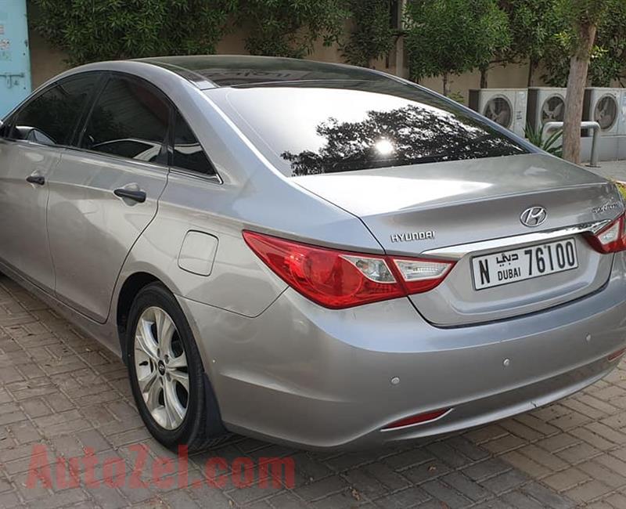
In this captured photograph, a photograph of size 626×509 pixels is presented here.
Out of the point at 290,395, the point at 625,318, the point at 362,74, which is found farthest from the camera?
the point at 362,74

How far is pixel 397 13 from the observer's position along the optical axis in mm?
12258

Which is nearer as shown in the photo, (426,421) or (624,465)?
(426,421)

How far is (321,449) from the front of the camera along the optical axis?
247cm

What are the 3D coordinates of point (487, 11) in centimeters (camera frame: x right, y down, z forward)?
(258, -359, 1081)

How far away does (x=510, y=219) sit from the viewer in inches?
101

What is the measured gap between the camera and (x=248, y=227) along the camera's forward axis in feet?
8.35

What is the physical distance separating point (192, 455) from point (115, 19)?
21.1ft

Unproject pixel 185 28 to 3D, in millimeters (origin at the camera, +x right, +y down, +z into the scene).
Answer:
(-1583, -2793, 9055)

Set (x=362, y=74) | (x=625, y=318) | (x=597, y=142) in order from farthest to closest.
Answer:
1. (x=597, y=142)
2. (x=362, y=74)
3. (x=625, y=318)

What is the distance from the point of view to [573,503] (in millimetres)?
2764

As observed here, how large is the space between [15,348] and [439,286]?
9.30 feet

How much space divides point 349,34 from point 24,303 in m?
8.46

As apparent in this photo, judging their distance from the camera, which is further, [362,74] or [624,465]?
[362,74]

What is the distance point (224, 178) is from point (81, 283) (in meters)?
1.21

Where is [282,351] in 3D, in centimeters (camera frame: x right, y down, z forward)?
(-10, 32, 241)

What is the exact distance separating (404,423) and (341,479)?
65cm

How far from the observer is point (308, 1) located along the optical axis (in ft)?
30.7

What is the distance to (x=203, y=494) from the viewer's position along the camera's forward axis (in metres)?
2.81

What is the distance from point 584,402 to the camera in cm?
362

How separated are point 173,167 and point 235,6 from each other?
6.53 m

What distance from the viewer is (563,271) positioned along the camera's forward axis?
273cm
